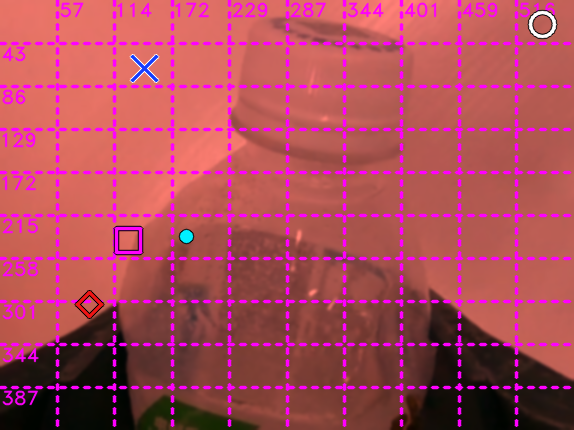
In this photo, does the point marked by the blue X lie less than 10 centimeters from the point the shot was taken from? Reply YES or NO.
NO
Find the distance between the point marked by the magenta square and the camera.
25.2 centimeters
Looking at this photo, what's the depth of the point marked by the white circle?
22.3 centimeters
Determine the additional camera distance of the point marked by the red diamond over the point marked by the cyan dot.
15.2 centimeters
